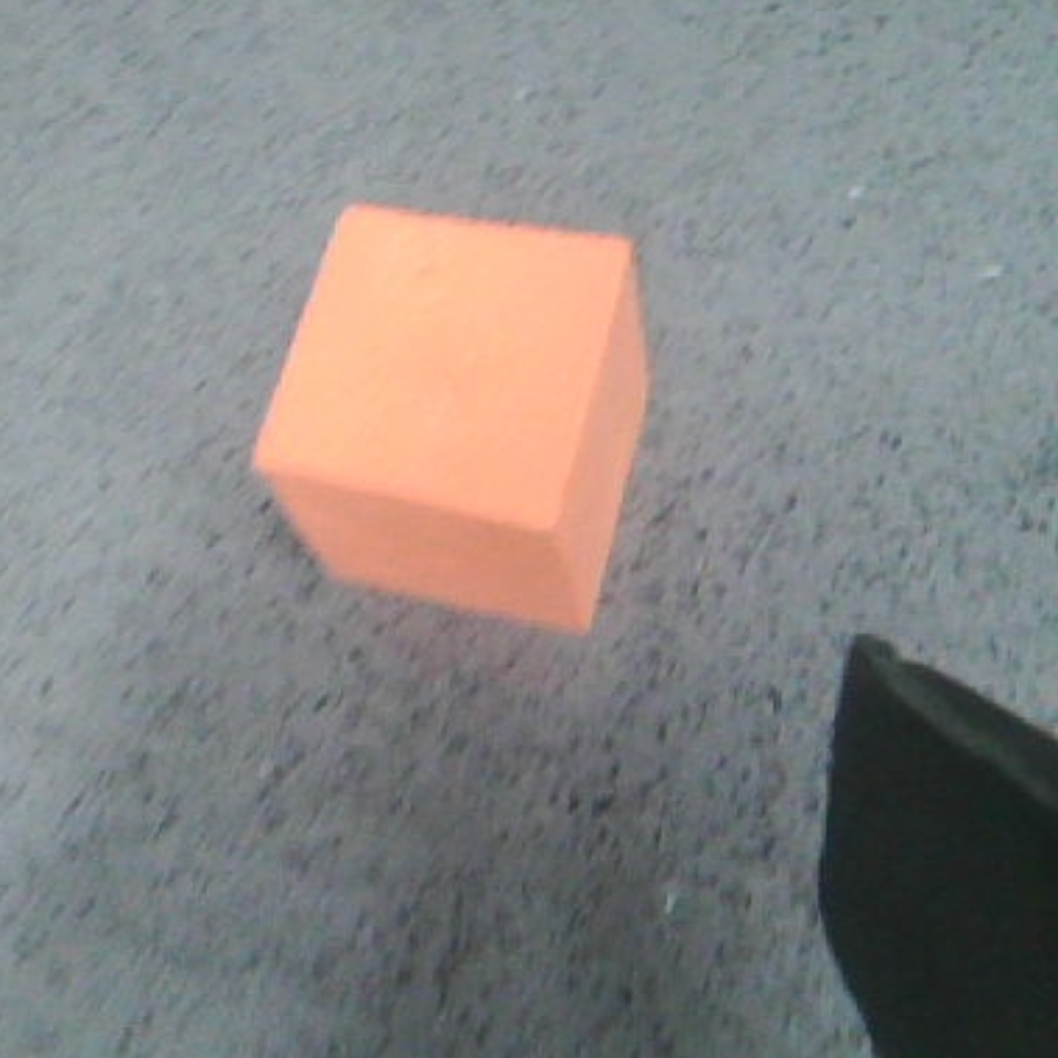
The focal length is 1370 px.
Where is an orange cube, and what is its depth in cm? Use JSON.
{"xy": [445, 445], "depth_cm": 25.2}
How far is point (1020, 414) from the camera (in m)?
0.29
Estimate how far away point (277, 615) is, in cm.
31.4
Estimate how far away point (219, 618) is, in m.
0.32
